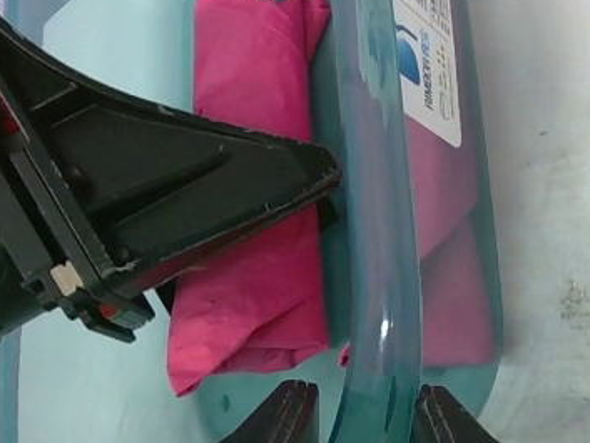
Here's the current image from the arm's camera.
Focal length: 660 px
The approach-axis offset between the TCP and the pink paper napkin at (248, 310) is 63 millimetres.
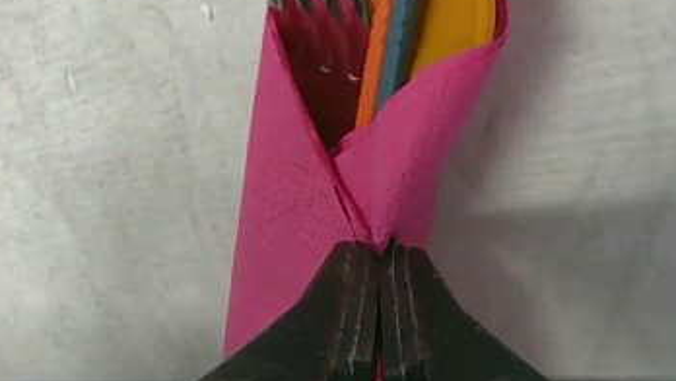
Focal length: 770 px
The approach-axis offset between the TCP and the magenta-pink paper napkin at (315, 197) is 11 millimetres.
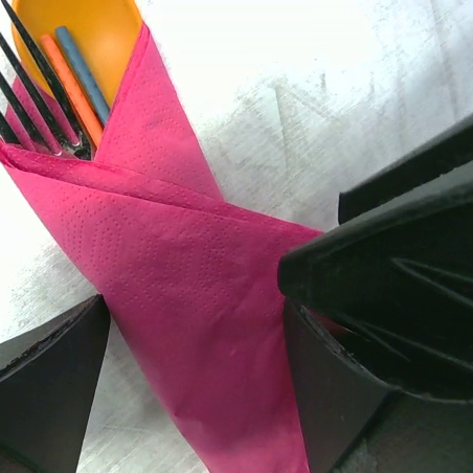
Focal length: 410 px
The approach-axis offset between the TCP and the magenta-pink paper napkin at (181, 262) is 8 millimetres.
